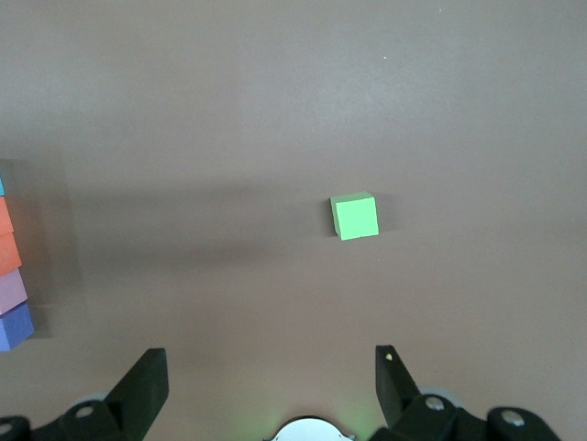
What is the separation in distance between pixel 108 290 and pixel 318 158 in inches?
17.23

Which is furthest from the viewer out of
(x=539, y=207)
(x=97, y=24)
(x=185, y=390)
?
(x=185, y=390)

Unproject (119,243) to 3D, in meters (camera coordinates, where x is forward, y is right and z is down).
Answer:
(0.608, -0.303, 0.036)

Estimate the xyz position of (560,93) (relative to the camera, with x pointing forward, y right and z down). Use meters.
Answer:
(0.551, 0.416, -0.202)

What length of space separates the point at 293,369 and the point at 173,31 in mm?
609

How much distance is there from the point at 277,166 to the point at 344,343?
1.132 ft

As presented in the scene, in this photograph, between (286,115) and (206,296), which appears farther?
(206,296)

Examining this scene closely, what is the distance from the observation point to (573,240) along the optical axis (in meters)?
0.610

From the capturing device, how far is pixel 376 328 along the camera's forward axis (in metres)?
0.650

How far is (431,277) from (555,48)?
40.3cm

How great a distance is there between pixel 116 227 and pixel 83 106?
0.200 metres

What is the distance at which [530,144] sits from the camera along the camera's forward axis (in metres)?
0.570

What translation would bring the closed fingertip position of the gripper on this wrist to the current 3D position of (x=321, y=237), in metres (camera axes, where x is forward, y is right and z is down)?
(0.444, 0.055, -0.033)

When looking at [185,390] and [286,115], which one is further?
[185,390]

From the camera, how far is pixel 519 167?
1.901ft

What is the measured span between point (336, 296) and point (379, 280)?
8.1 cm

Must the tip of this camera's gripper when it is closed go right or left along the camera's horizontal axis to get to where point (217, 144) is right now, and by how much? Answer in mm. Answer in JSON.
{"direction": "left", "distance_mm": 114}

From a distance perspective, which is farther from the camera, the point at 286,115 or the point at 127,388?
the point at 286,115

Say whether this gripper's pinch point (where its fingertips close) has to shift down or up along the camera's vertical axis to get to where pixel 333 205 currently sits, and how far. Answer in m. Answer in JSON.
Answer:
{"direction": "up", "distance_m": 0.086}

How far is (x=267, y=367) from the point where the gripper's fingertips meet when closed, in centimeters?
55.1

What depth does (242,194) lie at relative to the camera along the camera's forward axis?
0.589m

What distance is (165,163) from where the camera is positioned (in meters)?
0.576

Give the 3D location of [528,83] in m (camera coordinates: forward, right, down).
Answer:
(0.547, 0.363, -0.216)

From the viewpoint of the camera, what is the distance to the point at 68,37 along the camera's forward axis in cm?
52.9

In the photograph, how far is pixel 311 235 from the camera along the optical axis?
606 mm

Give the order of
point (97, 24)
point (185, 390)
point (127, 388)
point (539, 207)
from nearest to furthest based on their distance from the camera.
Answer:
point (127, 388) < point (97, 24) < point (539, 207) < point (185, 390)

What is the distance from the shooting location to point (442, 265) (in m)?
0.620
